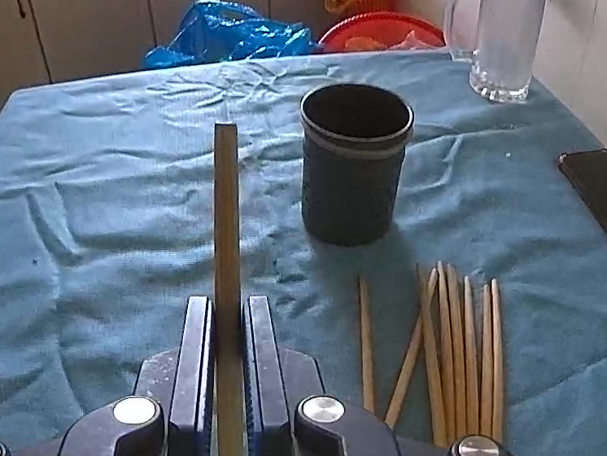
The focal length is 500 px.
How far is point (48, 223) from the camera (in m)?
0.422
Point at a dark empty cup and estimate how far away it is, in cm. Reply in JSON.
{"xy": [355, 164], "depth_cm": 33.1}
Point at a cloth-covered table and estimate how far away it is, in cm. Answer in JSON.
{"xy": [69, 209], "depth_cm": 43.5}
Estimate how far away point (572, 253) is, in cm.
34.6
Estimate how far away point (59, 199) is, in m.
0.445
